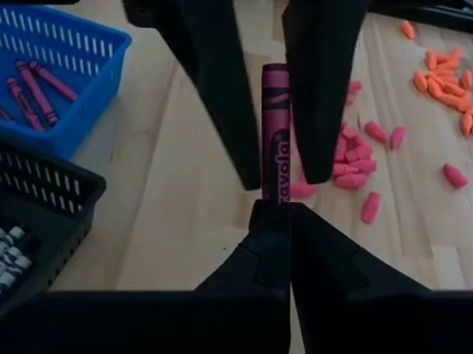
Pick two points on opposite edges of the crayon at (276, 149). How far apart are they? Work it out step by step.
Physical span ≈ 4.0 cm
Edge pixels: (276, 64), (276, 200)
Span in pixels = 200 − 64 = 136 px
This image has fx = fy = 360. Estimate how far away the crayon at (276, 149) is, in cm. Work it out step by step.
Distance = focal length × physical span ÷ span in pixels = 360 × 4.0 ÷ 136 = 10.6 cm
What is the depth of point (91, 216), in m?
0.219
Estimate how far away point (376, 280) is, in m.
0.061
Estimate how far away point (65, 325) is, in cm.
3.5
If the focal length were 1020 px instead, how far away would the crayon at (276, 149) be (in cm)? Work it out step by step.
Distance = focal length × physical span ÷ span in pixels = 1020 × 4.0 ÷ 136 = 30.0 cm
